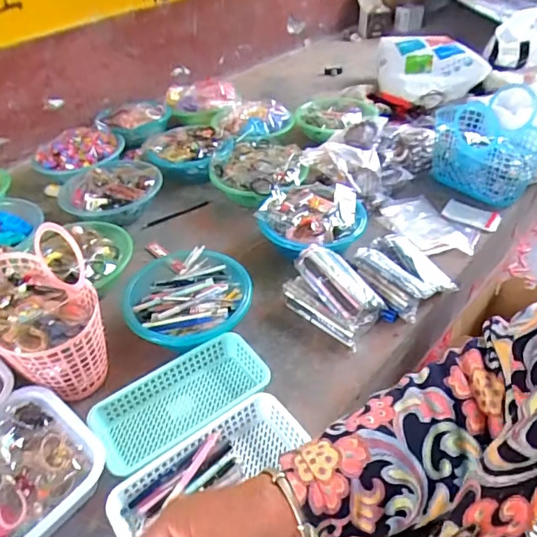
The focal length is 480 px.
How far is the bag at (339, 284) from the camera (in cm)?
86.8
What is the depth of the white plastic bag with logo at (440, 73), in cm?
159.4
